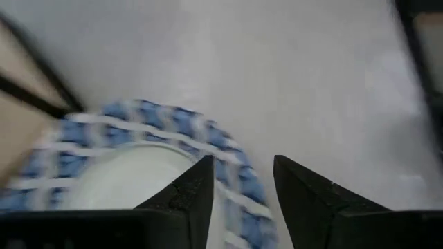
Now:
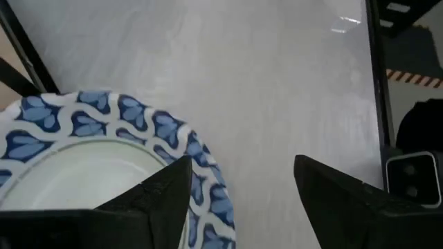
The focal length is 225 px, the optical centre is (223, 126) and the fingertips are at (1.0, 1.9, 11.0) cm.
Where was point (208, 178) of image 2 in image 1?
[233, 161]
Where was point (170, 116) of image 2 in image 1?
[186, 110]
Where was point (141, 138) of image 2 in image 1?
[165, 138]
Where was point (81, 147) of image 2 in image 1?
[116, 157]
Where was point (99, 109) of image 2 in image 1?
[121, 118]
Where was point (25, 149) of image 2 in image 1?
[71, 166]
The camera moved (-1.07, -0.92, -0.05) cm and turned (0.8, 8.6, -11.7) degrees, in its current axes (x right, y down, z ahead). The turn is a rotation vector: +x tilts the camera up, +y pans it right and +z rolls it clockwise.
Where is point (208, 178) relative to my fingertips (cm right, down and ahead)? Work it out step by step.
In image 1: (233, 161)
Lens distortion: small
Without the rotation = (233, 161) rotated by (-0.8, -8.6, 11.7) degrees = (192, 162)
Parallax in x = 192 - 208 = -16 px
Pixels from centre = 192 - 223 = -31 px
Depth = (focal length × move right - pixels from centre × move ahead) / parallax = (225 × (-1.07) - (-31) × (-0.05)) / (-16) = (-240.75 - 1.55) / (-16) = -242.3 / (-16) = 15.1 cm
Right of the camera = (x - centre x) × depth / focal length = (208 - 223) × 15.1 / 225 = -1.0 cm
Down from the camera = (y - centre y) × depth / focal length = (178 - 126) × 15.1 / 225 = 3.5 cm
From the fingertips = (right, down, depth) - fingertips = (-1.0, 3.5, 15.1) - (1.0, 1.9, 11.0) = (-2.0, 1.6, 4.1) cm
If I closed now, would that point be between the fingertips? no
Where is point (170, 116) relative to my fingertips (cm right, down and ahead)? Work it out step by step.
In image 1: (186, 110)
Lens distortion: small
Without the rotation = (186, 110) rotated by (-0.8, -8.6, 11.7) degrees = (154, 102)
Parallax in x = 154 - 170 = -16 px
Pixels from centre = 154 - 223 = -69 px
Depth = (focal length × move right - pixels from centre × move ahead) / parallax = (225 × (-1.07) - (-69) × (-0.05)) / (-16) = (-240.75 - 3.45) / (-16) = -244.2 / (-16) = 15.3 cm
Right of the camera = (x - centre x) × depth / focal length = (170 - 223) × 15.3 / 225 = -3.6 cm
Down from the camera = (y - centre y) × depth / focal length = (116 - 126) × 15.3 / 225 = -0.7 cm
From the fingertips = (right, down, depth) - fingertips = (-3.6, -0.7, 15.3) - (1.0, 1.9, 11.0) = (-4.6, -2.6, 4.3) cm
If I closed now, would that point be between the fingertips? no
